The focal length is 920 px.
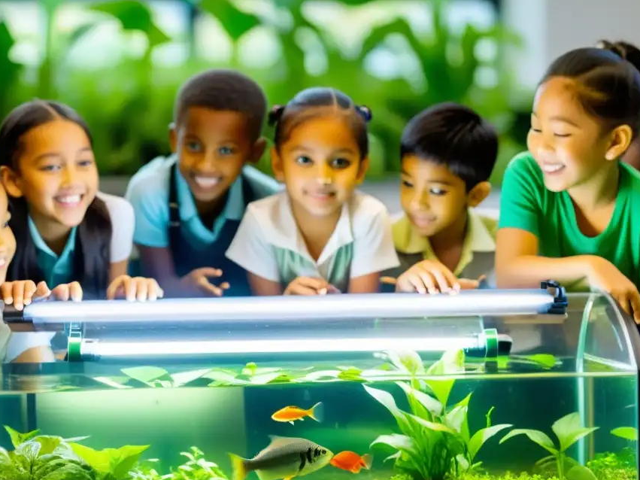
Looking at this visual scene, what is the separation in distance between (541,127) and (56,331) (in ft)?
4.66

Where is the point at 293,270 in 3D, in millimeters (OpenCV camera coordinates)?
(-74, 86, 2585)

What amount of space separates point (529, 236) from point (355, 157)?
534mm

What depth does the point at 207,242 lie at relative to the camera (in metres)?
2.61

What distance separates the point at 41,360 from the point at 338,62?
1228 millimetres

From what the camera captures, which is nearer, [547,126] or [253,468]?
[253,468]

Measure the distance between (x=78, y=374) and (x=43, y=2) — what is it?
3.90 feet

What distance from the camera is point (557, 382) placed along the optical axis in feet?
6.72

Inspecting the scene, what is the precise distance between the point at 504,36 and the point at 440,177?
51cm

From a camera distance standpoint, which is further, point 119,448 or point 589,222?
point 589,222

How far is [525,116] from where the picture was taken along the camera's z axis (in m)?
2.68

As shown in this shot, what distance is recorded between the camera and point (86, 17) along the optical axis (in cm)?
274

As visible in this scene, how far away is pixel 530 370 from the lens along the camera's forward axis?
6.79 ft

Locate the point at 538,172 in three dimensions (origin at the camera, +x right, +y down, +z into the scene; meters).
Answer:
(0.61, -0.19, 2.59)

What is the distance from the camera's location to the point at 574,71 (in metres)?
2.54

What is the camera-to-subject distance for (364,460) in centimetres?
201

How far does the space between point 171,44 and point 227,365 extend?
1.11m

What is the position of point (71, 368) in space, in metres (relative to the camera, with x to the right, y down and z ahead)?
(-0.56, 0.29, 2.04)

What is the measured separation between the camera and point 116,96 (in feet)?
8.71

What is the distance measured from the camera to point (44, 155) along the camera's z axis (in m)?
2.48

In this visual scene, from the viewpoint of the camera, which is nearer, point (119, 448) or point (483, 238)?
point (119, 448)
